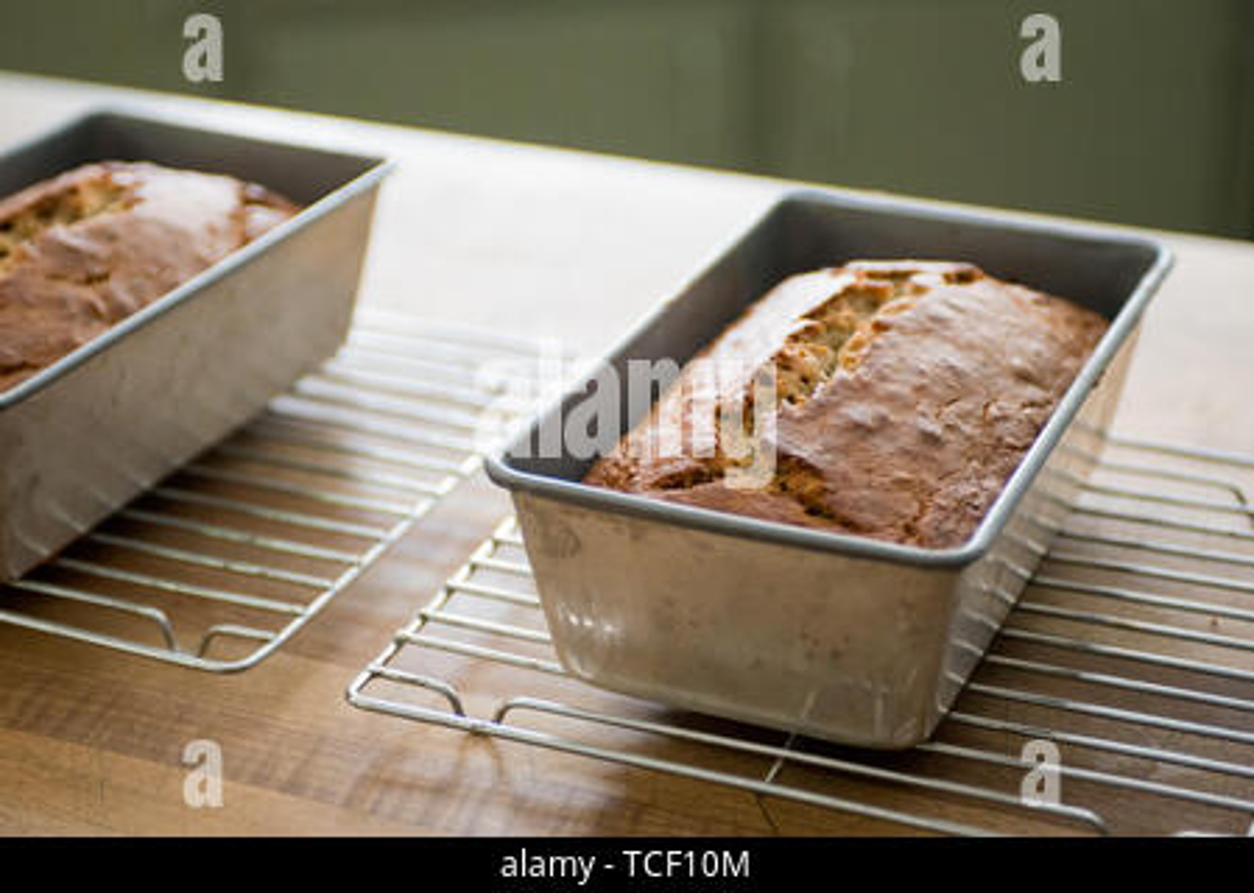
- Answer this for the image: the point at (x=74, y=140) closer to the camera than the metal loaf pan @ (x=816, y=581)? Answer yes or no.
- No.
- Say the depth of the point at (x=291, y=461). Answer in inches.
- 33.1 in.
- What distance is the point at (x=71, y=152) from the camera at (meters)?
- 0.907 m.
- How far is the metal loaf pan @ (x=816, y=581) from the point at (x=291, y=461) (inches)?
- 10.6 in.
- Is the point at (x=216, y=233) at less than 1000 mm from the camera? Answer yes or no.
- Yes.
